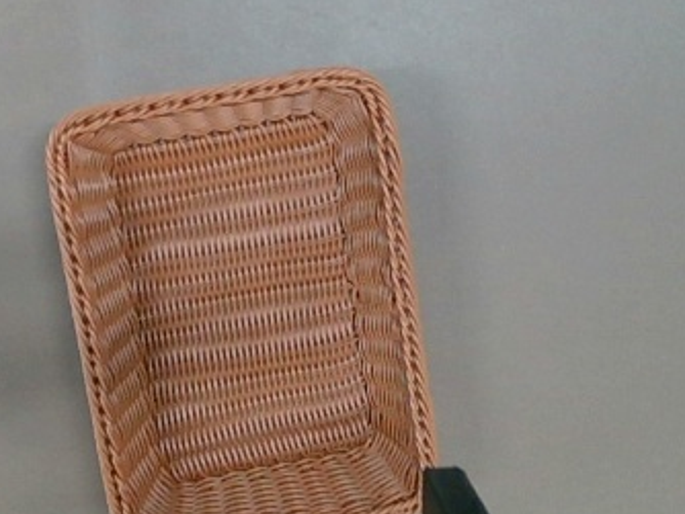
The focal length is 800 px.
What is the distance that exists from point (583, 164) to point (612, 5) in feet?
0.406

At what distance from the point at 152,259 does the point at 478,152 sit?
26.7 centimetres

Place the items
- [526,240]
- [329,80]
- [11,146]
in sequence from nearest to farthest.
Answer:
[329,80] → [11,146] → [526,240]

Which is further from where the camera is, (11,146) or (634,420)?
(634,420)

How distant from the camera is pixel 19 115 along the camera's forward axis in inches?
22.72

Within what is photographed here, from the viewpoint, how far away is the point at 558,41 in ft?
2.037

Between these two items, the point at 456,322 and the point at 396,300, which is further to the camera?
the point at 456,322

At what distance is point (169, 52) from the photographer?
1.914 ft

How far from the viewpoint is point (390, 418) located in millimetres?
639

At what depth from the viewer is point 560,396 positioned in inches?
26.57

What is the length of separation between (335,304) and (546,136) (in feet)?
0.688

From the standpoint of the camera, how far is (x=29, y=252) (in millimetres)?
598

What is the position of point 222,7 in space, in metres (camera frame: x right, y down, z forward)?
(-0.090, -0.189, 0.582)

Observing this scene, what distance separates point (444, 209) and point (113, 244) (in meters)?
0.257

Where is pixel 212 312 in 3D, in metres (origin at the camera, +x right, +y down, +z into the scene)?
(-0.103, 0.043, 0.625)

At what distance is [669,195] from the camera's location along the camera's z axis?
2.148 feet

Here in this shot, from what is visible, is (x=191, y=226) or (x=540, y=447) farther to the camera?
(x=540, y=447)

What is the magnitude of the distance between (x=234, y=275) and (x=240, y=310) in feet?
0.094

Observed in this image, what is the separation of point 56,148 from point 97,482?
28.0 centimetres

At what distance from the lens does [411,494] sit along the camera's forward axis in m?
0.616

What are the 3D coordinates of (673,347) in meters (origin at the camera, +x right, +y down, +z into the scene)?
(0.263, 0.071, 0.679)

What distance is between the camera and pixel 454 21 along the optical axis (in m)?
0.608

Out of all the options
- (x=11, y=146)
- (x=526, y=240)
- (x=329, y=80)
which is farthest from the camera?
(x=526, y=240)
